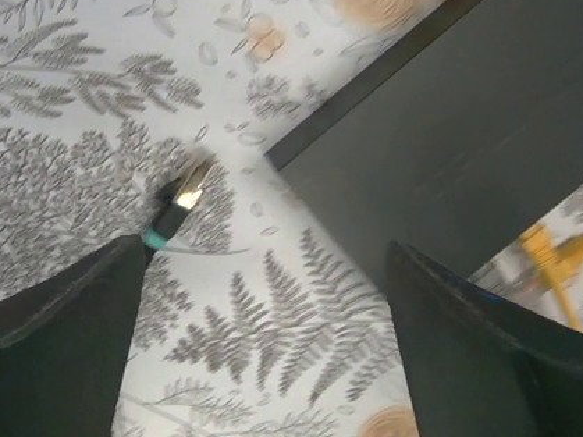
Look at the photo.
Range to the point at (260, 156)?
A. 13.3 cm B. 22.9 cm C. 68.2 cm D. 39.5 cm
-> B
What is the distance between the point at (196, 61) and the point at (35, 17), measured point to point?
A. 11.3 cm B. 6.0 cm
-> B
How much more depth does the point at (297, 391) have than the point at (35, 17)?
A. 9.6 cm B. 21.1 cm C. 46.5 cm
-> A
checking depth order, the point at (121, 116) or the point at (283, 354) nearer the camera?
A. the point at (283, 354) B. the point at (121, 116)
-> B
